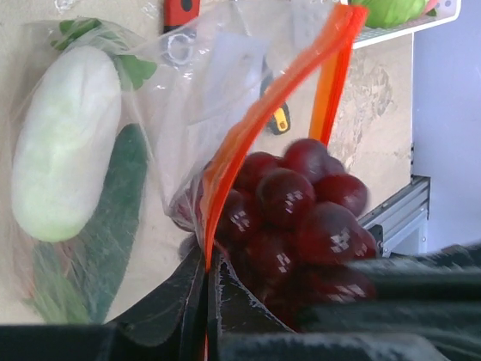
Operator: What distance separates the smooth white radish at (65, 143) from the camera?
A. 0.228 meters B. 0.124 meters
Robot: A
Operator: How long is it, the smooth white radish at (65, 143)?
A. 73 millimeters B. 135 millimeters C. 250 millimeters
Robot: B
